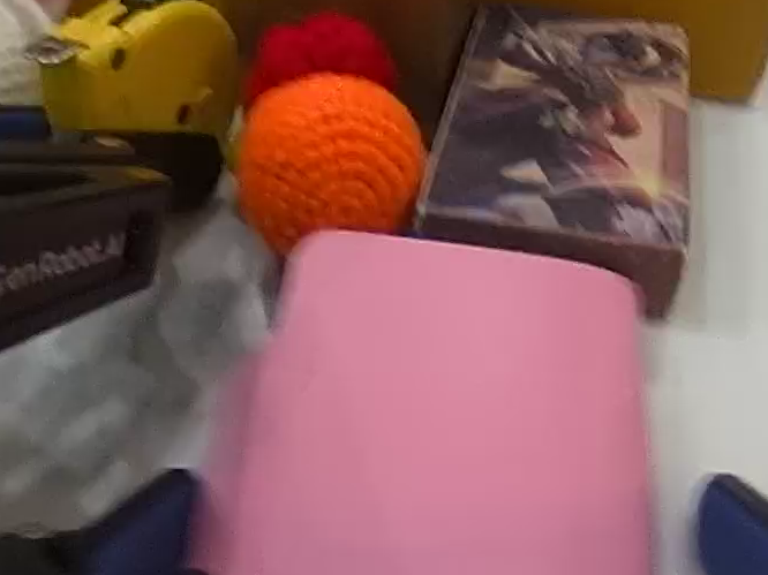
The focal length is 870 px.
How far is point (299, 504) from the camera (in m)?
0.13
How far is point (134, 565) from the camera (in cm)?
10.9
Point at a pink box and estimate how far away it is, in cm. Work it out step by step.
Pixel: (454, 463)
Endpoints: (206, 490), (652, 483)
Size in the image = sqrt((652 - 206)**2 + (490 - 483)**2) = 446 px
Physical size ~ 7.5 cm
Distance = focal length * physical size / size in the image = 870 * 7.5 / 446 = 14.6 cm
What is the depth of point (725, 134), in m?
0.23
